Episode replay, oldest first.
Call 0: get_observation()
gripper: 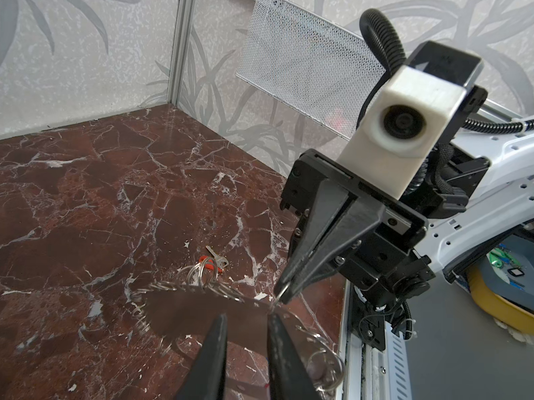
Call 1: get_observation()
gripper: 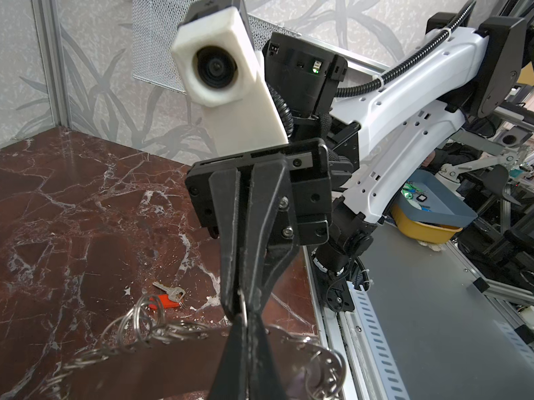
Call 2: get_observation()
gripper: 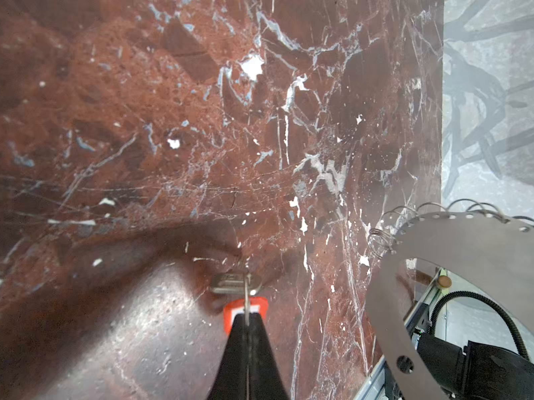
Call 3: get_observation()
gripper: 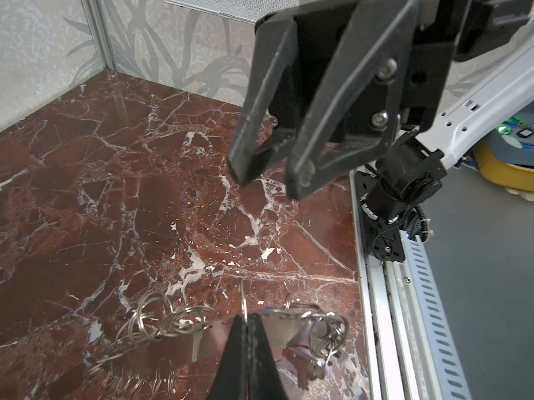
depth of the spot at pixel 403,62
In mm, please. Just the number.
102

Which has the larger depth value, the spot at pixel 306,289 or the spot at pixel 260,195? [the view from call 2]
spot at pixel 306,289

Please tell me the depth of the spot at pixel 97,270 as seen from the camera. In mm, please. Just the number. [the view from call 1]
327

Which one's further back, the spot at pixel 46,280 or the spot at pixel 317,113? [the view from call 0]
spot at pixel 317,113

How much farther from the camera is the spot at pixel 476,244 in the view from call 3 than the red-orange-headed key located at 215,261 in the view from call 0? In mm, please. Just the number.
74

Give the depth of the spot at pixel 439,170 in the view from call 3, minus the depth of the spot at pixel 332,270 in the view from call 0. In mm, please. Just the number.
167

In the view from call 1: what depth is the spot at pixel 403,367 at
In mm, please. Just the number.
388

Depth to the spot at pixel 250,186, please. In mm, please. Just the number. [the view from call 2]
157

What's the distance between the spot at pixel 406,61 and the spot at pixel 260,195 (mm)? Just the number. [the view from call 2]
353

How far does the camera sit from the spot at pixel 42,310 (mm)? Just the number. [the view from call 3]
250

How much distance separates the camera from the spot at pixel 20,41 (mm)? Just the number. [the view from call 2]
76

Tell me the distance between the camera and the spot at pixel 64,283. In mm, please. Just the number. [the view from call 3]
271

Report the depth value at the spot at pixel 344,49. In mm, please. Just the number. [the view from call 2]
237

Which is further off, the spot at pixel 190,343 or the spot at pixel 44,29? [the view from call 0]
spot at pixel 44,29

